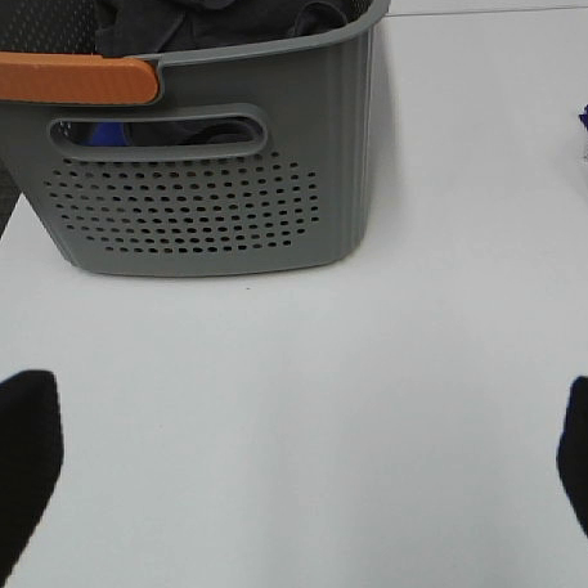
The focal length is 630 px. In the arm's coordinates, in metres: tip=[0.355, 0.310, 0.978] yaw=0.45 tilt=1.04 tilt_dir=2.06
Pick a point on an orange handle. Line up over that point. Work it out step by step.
Orange handle: at (25, 72)
Going straight down, the gripper lands: below the image
Offset right in the image ≈ -0.143 m
Offset up in the image ≈ 0.209 m
Image right, in the arm's axes = (cos(yaw), sin(yaw)) = (cos(0.45), sin(0.45)) = (0.900, 0.435)
Image up, in the arm's axes = (-sin(yaw), cos(yaw)) = (-0.435, 0.900)
Move = offset right × image right + offset up × image up = -0.143 × (0.900, 0.435) + 0.209 × (-0.435, 0.900) = (-0.220, 0.126) m
Target = tip + move = (0.355, 0.310) + (-0.220, 0.126) = (0.135, 0.436) m
Distance to move = √((-0.220)² + 0.126²) = 0.254 m
Lined up before moving (within 0.02 m)? 0.254 ≥ 0.02, so no
